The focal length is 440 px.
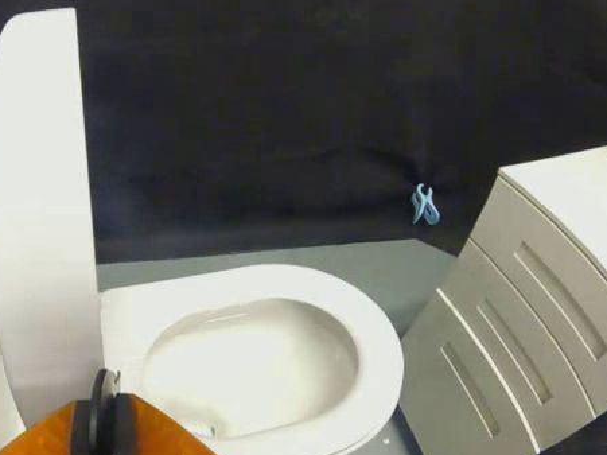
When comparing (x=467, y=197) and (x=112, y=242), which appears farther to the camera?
(x=467, y=197)

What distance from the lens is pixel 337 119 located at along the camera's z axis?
1095mm

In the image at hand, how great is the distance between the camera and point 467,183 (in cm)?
146.4

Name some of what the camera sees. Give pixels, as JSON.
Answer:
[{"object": "seat", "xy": [304, 310]}, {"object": "grey cabinet", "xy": [547, 296]}]

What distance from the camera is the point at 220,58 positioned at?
0.859 metres

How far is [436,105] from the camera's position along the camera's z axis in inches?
46.49

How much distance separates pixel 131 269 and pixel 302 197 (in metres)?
0.538

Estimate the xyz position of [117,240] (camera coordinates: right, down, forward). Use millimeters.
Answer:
(-510, 41, 1139)

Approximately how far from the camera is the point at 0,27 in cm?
60.6

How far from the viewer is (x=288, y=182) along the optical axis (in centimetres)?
119.3

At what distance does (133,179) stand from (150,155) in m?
0.089

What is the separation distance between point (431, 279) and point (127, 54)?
1.072 meters

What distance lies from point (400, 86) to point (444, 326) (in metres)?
0.686

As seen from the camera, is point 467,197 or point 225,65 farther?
point 467,197

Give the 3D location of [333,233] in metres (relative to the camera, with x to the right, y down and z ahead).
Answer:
(0.095, 0.021, 1.393)

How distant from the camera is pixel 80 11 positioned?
660 mm

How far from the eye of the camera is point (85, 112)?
0.824m

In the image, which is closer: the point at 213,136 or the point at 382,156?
the point at 213,136
